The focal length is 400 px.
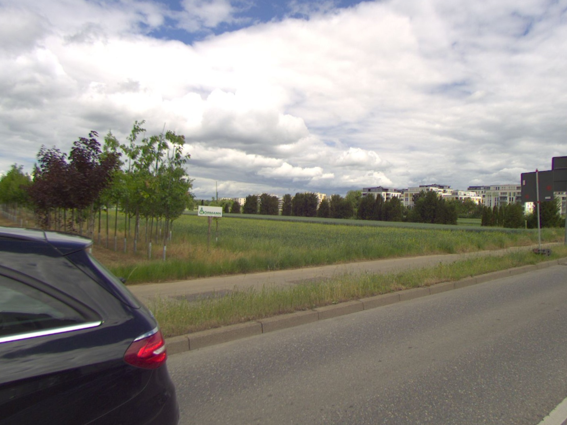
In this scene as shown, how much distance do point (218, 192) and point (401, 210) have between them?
51.3 metres

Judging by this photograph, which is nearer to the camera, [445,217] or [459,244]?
[459,244]

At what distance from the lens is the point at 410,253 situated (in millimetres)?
20980

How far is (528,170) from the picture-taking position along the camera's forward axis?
13688 millimetres

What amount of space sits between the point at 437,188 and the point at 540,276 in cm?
5585

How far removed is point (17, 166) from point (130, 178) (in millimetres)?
36168

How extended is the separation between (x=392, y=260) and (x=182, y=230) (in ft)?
65.1

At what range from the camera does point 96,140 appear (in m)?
15.1

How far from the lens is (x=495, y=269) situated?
1003cm

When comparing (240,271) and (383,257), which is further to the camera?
(383,257)

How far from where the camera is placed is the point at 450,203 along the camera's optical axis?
199 ft

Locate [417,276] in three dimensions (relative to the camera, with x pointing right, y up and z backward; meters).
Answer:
(2.78, -1.27, -8.22)

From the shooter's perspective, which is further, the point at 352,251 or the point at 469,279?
the point at 352,251

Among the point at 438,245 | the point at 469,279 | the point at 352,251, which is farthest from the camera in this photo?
the point at 438,245

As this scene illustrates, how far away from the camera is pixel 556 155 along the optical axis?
60.7ft

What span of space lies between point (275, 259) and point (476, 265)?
292 inches

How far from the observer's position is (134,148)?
65.8ft

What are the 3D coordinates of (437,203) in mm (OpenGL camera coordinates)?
(24238, 1334, -62706)

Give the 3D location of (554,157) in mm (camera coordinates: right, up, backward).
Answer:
(12596, 2462, -18377)

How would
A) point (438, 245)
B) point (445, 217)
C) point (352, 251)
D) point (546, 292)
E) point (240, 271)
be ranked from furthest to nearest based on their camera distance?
1. point (445, 217)
2. point (438, 245)
3. point (352, 251)
4. point (240, 271)
5. point (546, 292)

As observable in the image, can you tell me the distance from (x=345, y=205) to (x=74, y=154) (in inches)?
2592

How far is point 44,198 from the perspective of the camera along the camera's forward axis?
18.2 meters

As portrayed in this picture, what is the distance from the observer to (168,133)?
57.2 ft
